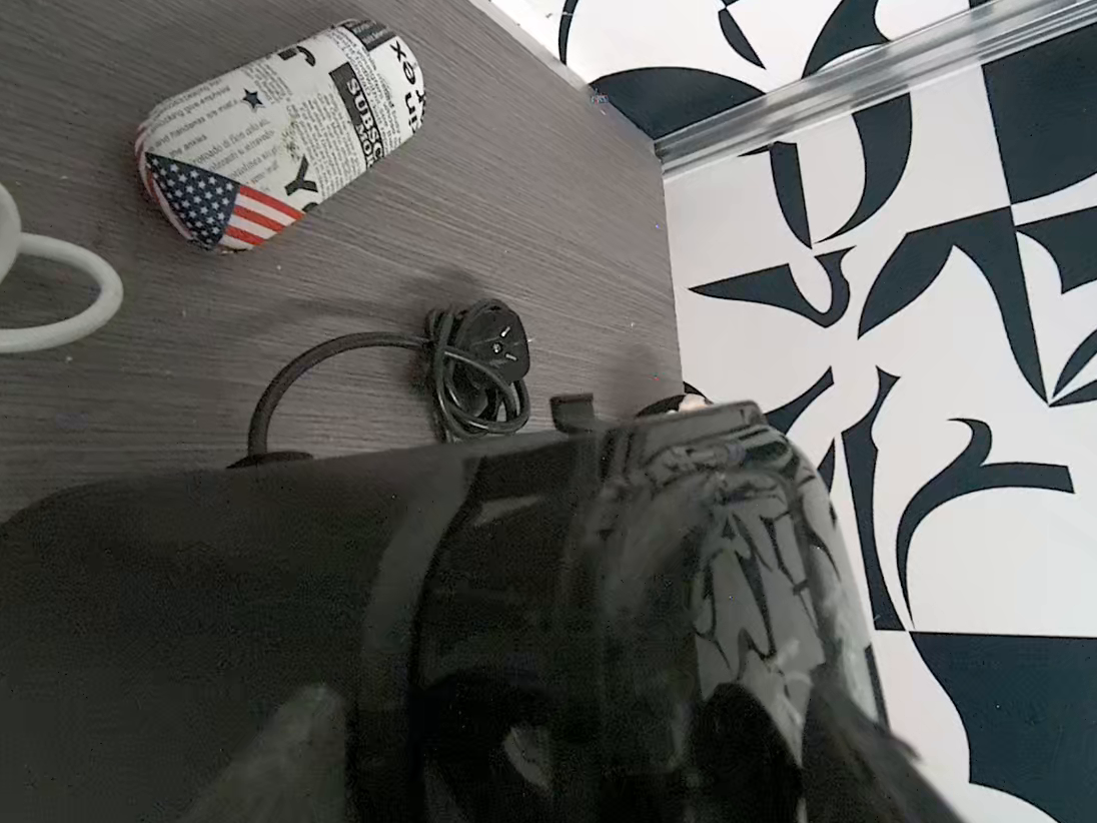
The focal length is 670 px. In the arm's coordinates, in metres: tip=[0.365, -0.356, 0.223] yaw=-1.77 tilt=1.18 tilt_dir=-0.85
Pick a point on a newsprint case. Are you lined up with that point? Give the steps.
Newsprint case: pixel (282, 134)
Where the gripper would land if lowered vertically: (555, 730)
Offset right in the picture ~ 0.040 m, ignoring height (the point only appears left of the landing spot because of the viewpoint)
Offset up in the picture ~ 0.193 m
Picture right, in the arm's axes = (cos(yaw), sin(yaw)) = (cos(-1.77), sin(-1.77)) = (-0.198, -0.980)
Picture up, in the arm's axes = (-sin(yaw), cos(yaw)) = (0.980, -0.198)
Move = offset right * picture right + offset up * picture up = 0.040 * (-0.198, -0.980) + 0.193 * (0.980, -0.198) = (0.181, -0.077) m
Target = tip + move = (0.365, -0.356) + (0.181, -0.077) = (0.546, -0.433) m
Length of the move = sqrt(0.181**2 + (-0.077)**2) = 0.197 m
Lined up (within 0.02 m)? 0.197 >= 0.02, so no
